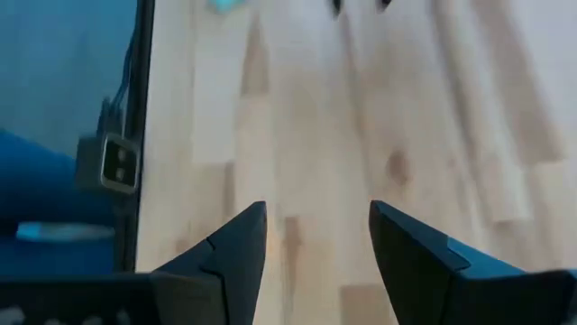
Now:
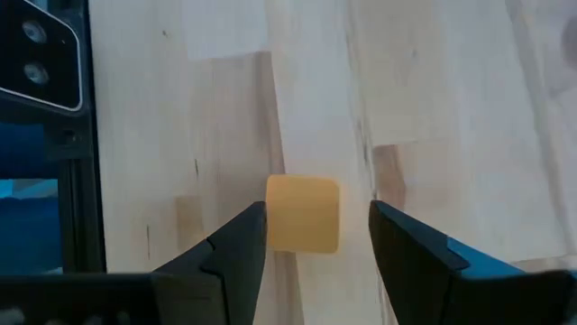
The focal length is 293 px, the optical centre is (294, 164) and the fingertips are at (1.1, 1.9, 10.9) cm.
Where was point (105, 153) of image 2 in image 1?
[143, 213]
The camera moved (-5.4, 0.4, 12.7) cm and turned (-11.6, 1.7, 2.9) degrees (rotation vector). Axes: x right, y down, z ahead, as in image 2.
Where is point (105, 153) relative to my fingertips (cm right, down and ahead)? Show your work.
Same point in image 1: (143, 213)
Lens distortion: small
Corrected for the turn = (143, 213) rotated by (11.6, -1.7, -2.9) degrees = (136, 161)
Parallax in x = 136 - 105 = 31 px
Pixels from centre = 136 - 294 = -158 px
Depth = (focal length * move right - pixels from centre * move ahead) / parallax = (293 * (-5.4) - (-158) * 12.7) / 31 = (-1582.2 - (-2006.6)) / 31 = 424.4 / 31 = 13.7 cm
Right of the camera = (x - centre x) * depth / focal length = (105 - 294) * 13.7 / 293 = -8.8 cm
Down from the camera = (y - centre y) * depth / focal length = (153 - 164) * 13.7 / 293 = -0.5 cm
From the fingertips = (right, down, depth) - fingertips = (-8.8, -0.5, 13.7) - (1.1, 1.9, 10.9) = (-9.9, -2.4, 2.8) cm
Between the fingers? no
